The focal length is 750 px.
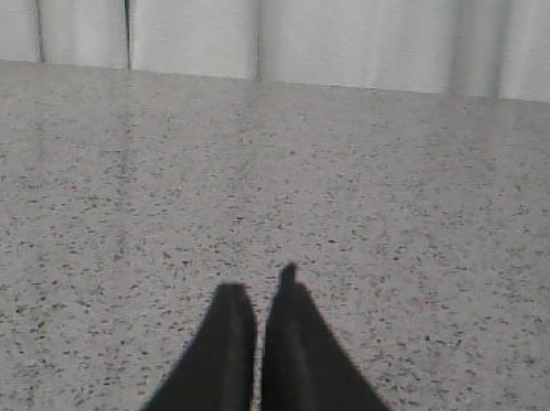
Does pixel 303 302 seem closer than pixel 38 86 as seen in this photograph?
Yes

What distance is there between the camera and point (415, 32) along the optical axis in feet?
1.919

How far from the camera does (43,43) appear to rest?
23.84 inches

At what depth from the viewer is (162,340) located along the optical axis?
0.939ft

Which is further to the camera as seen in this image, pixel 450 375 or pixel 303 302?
pixel 450 375

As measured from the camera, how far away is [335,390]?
8.5 centimetres

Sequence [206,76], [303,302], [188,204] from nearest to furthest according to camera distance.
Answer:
[303,302], [188,204], [206,76]

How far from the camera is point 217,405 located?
8.1 cm

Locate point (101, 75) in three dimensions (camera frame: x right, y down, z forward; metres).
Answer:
(-0.138, -0.103, 0.587)

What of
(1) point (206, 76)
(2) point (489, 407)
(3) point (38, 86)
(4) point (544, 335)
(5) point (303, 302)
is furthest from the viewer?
(1) point (206, 76)

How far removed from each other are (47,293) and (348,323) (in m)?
0.121

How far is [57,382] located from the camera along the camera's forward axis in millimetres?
262

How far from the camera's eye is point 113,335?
0.942 feet

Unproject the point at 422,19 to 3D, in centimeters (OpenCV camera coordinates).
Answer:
(11.6, -14.6, 58.0)

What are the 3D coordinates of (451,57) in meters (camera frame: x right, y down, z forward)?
(0.143, -0.120, 0.601)

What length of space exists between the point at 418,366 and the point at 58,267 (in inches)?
6.11

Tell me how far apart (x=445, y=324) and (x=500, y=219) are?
11.3 centimetres

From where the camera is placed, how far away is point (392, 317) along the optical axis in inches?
12.20

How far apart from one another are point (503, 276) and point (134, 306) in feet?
0.540

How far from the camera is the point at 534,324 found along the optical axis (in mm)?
313

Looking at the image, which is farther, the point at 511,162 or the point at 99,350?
the point at 511,162

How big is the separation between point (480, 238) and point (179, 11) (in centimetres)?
32.0

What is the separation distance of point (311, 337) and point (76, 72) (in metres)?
0.535
